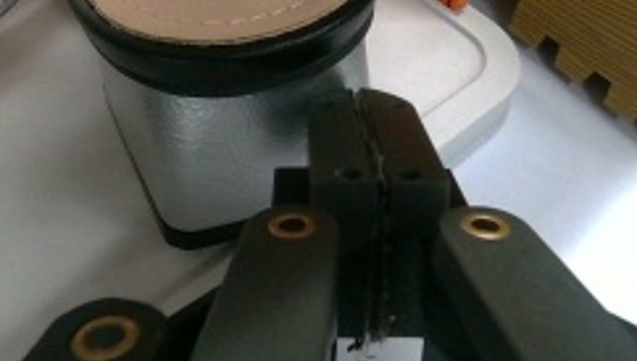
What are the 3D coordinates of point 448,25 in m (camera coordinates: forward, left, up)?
(0.164, -0.038, 0.045)

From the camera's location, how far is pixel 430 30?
0.16m

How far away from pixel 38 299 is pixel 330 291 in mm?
78

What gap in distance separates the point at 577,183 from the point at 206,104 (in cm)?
10.5

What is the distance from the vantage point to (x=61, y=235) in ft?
0.41

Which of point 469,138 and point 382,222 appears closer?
point 382,222

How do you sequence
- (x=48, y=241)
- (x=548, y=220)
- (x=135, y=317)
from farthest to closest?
(x=548, y=220)
(x=48, y=241)
(x=135, y=317)

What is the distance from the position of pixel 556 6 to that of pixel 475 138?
46mm

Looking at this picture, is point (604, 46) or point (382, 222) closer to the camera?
point (382, 222)

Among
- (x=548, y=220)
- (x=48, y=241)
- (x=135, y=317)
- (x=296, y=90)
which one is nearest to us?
(x=135, y=317)

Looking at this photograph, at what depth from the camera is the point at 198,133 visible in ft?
0.29

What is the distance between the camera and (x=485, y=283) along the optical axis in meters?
0.07

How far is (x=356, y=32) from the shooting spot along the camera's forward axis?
8.4 centimetres

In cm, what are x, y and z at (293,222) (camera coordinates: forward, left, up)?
(7.7, 0.3, -0.6)

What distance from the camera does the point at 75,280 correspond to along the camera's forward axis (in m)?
0.12

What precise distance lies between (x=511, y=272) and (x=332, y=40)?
39 mm

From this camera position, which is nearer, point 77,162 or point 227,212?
point 227,212

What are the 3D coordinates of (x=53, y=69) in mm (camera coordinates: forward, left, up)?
(150, 70, 29)

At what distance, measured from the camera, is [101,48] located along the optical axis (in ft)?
0.27

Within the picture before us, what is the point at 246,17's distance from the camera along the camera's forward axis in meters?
0.08

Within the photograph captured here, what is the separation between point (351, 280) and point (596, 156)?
0.336 ft

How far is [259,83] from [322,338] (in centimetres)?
3.9

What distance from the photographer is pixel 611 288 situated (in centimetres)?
13.4
